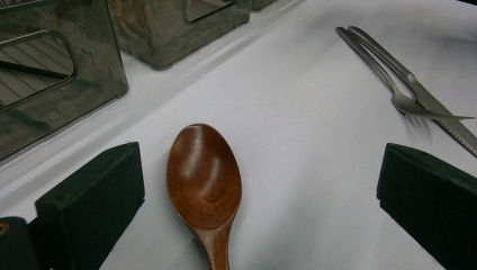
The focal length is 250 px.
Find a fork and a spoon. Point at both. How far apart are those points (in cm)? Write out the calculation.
Fork: at (404, 104), depth ≈ 21.8 cm
Spoon: at (204, 182), depth ≈ 13.9 cm
Gap across the image ≈ 17.7 cm
Depth gap = 21.8 − 13.9 = 7.9 cm
Distance = √(gap across the image² + depth gap²) = √(17.7² + 7.9²) = 19.4 cm
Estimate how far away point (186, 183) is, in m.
0.137
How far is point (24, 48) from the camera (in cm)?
21.8
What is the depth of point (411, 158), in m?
0.073
